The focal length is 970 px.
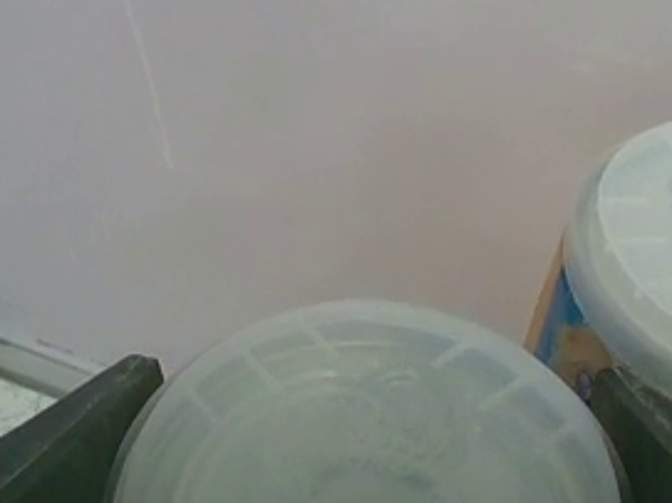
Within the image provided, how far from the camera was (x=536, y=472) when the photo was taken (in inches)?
4.65

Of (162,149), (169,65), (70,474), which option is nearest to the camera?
(70,474)

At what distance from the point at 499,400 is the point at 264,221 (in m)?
0.432

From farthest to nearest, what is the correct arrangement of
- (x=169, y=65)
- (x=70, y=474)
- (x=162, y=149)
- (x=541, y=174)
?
(x=162, y=149)
(x=169, y=65)
(x=541, y=174)
(x=70, y=474)

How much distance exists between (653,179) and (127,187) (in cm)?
45.7

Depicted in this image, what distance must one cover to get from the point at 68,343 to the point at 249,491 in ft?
2.107

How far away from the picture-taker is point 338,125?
48.4cm

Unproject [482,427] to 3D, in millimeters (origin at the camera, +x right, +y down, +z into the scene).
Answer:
(19, 23, 123)

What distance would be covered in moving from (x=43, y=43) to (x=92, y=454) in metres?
0.453

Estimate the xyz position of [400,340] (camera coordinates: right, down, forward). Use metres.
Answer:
(0.009, 0.012, 0.133)

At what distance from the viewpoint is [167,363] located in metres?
0.693

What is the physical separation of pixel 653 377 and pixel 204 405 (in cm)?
6.6

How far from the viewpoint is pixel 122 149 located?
1.831 ft

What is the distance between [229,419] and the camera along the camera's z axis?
124mm

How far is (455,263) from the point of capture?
0.515 m

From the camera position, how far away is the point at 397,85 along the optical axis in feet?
1.488

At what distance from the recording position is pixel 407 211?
504mm

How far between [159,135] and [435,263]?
167 mm

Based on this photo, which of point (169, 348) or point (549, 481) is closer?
point (549, 481)

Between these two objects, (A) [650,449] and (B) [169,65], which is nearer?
(A) [650,449]

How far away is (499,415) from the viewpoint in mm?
124

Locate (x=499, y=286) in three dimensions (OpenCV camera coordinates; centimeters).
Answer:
(8.8, 1.9, 51.4)

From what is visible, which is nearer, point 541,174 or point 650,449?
point 650,449
